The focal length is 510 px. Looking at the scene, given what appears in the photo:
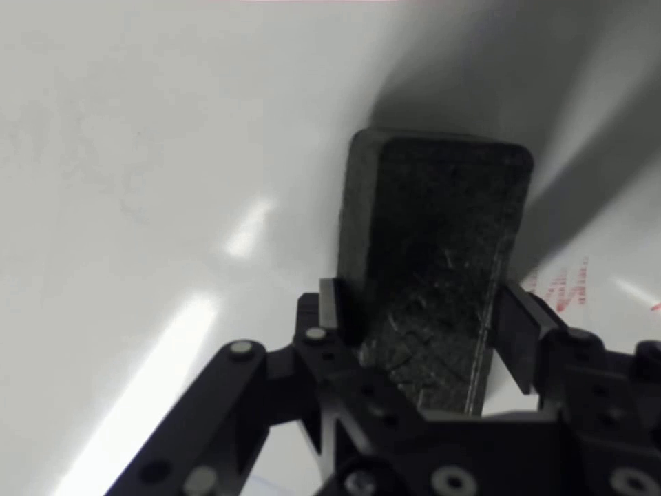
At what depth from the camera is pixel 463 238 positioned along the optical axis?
14.5 centimetres

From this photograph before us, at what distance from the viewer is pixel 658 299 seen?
0.18 meters

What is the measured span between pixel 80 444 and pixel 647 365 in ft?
0.66

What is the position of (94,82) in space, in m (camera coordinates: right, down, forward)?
(-0.078, -0.055, 0.165)

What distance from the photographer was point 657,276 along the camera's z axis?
0.18 meters

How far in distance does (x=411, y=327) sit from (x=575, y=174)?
0.269ft

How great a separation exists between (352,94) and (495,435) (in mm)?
115

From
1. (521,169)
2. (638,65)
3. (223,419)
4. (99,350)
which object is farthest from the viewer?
(99,350)

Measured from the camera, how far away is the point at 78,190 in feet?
0.57

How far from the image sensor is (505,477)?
8.4cm

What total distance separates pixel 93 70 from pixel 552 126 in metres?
0.15

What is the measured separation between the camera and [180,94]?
0.17 metres

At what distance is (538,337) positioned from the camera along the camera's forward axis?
0.436 feet

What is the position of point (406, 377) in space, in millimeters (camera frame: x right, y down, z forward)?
(23, 39, 151)

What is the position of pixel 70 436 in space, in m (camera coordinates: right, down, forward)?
(-0.105, 0.076, 0.201)

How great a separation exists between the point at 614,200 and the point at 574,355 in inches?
3.24

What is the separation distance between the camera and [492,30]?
16.2cm

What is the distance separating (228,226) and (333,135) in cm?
4.9

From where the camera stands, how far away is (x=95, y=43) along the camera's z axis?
0.16 m

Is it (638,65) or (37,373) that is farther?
(37,373)

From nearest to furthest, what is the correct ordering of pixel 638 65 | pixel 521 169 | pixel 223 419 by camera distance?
pixel 223 419, pixel 521 169, pixel 638 65

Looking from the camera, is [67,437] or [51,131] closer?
[51,131]

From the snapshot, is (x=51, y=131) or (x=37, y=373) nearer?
(x=51, y=131)
